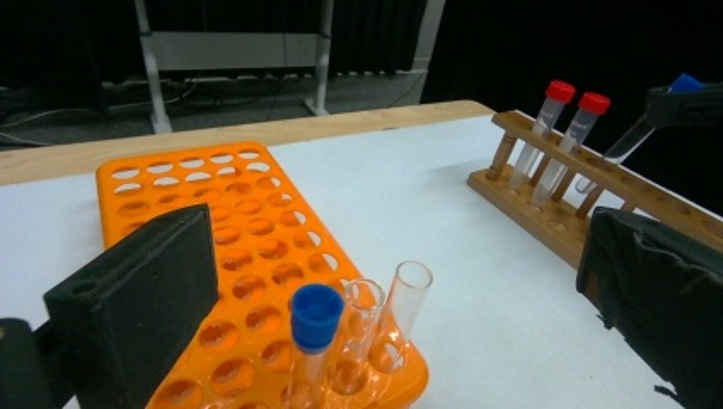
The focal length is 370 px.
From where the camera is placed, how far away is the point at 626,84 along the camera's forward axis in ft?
2.937

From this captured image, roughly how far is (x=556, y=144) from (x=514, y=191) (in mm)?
72

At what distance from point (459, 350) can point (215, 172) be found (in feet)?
0.705

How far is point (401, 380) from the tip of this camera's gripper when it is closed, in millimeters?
95

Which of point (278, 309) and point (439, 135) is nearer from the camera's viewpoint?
point (278, 309)

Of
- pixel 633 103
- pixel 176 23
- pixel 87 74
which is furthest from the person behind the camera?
pixel 176 23

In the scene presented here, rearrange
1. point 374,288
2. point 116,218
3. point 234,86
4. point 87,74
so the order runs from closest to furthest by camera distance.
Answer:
1. point 374,288
2. point 116,218
3. point 87,74
4. point 234,86

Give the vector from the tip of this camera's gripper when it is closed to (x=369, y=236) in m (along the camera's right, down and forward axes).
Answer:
(-0.003, 0.019, 0.208)

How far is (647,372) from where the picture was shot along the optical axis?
255mm

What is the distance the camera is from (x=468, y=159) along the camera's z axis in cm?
46.6

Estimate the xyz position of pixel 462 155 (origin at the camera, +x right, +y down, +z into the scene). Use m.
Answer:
(0.128, -0.062, 0.469)

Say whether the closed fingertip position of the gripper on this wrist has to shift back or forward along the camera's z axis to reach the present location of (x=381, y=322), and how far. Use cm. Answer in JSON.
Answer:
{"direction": "forward", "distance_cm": 4.7}

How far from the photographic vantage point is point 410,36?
98.49 inches

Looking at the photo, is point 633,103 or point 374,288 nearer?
point 374,288

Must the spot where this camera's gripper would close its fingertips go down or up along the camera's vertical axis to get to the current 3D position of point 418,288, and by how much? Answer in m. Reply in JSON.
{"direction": "down", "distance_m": 0.025}

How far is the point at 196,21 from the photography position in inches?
65.90

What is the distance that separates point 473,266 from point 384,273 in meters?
0.079

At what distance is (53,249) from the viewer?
0.843ft

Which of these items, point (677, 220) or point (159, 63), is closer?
point (677, 220)

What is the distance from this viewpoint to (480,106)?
26.89 inches

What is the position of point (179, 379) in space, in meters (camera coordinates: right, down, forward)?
(-0.078, 0.074, 0.157)

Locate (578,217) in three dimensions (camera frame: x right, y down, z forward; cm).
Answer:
(21.8, 1.2, 36.9)

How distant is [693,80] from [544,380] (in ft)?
0.758

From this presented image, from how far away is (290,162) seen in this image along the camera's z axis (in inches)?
15.48

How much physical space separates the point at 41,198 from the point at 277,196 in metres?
0.197

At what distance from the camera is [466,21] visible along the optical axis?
1.319 meters

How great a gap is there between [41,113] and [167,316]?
6.518 feet
